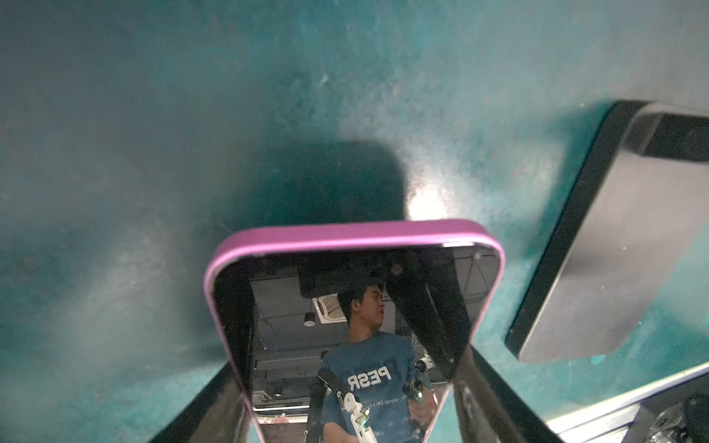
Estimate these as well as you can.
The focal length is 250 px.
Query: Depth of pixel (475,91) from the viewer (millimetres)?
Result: About 76 millimetres.
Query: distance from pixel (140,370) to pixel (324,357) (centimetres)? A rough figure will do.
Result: About 7 centimetres.
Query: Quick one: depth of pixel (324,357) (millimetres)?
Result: About 74 millimetres.
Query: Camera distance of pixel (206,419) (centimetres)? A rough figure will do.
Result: About 6 centimetres.
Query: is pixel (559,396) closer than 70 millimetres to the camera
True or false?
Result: False.
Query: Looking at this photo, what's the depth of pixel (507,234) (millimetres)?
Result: About 101 millimetres.
